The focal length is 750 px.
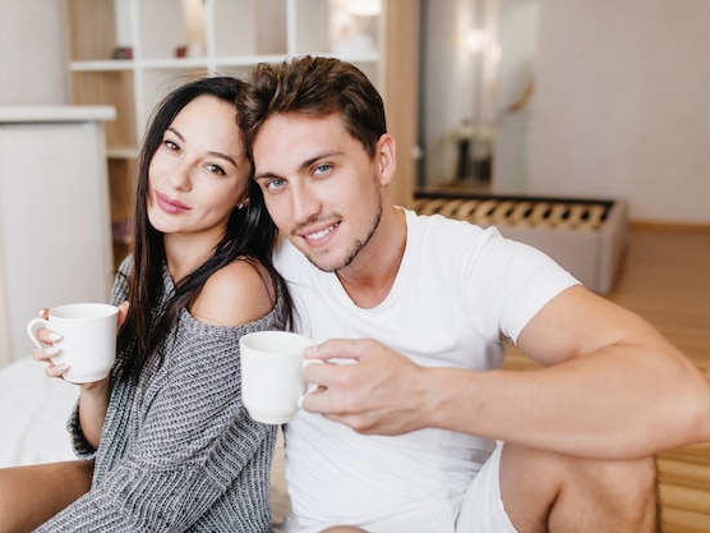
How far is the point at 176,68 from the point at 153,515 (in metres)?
2.56

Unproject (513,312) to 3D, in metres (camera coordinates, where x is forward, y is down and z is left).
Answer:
(1.06, 0.06, -0.22)

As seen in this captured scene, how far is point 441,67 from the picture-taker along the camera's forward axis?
26.9 ft

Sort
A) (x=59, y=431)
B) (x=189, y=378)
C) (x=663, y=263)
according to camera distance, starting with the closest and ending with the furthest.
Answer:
(x=189, y=378) < (x=59, y=431) < (x=663, y=263)

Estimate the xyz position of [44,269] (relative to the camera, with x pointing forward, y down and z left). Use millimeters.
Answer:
(2661, 9, 1109)

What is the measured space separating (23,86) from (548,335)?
2948 millimetres

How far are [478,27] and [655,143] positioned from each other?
117 inches

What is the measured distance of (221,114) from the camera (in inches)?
46.8

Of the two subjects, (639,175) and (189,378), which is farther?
(639,175)

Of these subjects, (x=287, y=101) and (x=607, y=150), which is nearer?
(x=287, y=101)

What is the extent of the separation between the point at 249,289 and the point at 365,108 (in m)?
0.33

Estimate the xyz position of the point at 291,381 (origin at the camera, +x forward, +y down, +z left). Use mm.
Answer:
(813, 124, 69)

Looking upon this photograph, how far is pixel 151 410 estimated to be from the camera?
110cm

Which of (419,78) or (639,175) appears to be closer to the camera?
(639,175)

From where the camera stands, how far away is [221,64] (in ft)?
9.78

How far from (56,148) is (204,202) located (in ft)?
5.66

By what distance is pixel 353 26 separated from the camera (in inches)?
127

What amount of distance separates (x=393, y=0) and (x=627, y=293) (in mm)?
2057

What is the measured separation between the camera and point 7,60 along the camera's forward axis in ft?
10.2

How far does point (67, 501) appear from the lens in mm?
1320

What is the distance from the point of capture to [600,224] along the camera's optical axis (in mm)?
4182

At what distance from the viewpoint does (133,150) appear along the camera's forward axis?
3351mm

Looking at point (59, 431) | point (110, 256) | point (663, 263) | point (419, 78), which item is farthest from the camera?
point (419, 78)
